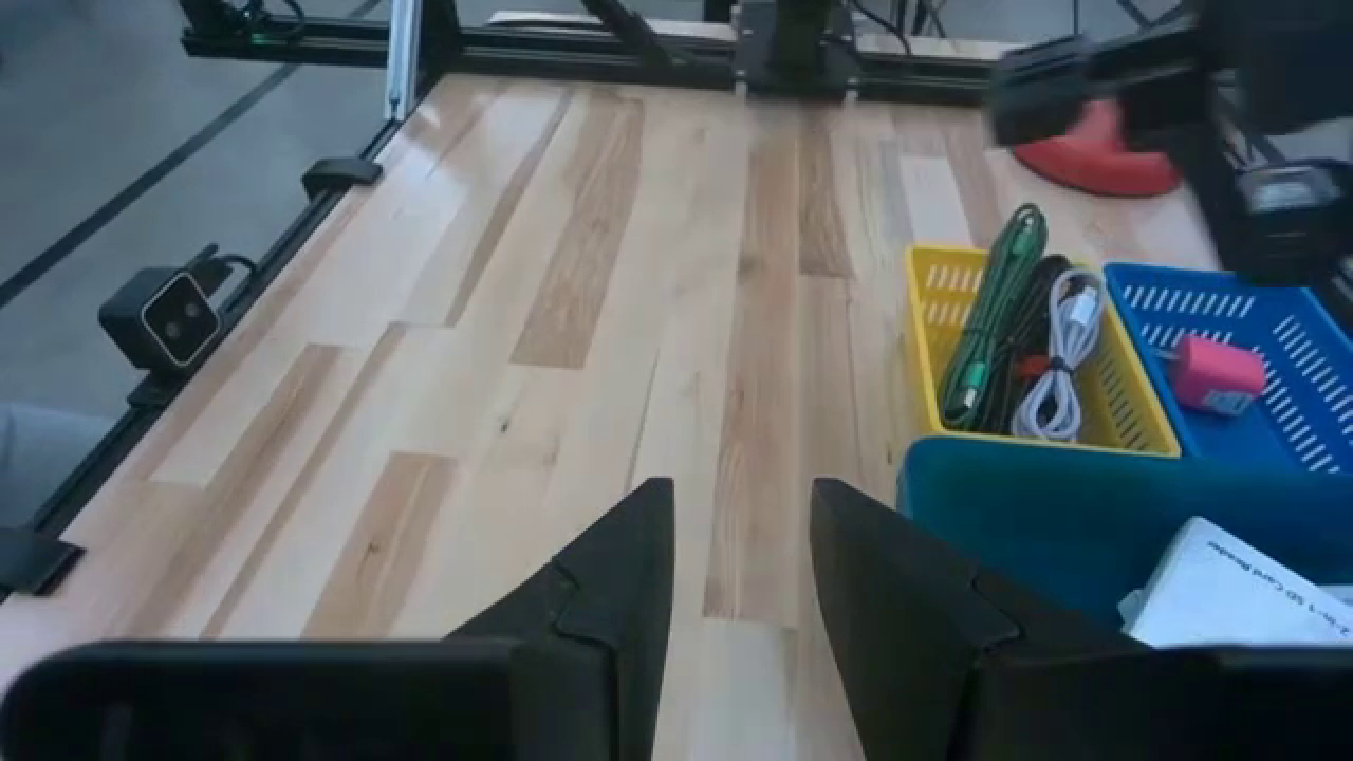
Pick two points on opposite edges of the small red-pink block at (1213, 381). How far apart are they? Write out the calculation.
True size: about 4.0 cm
Edges: (1205, 411), (1224, 344)
Apparent size = sqrt((1224 - 1205)^2 + (411 - 344)^2) = 70 px
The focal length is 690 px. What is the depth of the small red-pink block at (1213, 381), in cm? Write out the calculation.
Distance = focal length * true size / apparent size = 690 * 4.0 / 70 = 39.4 cm
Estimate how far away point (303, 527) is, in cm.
33.9
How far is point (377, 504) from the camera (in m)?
0.350
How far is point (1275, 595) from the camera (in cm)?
28.8
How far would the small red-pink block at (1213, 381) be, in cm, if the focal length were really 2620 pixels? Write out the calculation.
Distance = focal length * true size / apparent size = 2620 * 4.0 / 70 = 149.7 cm
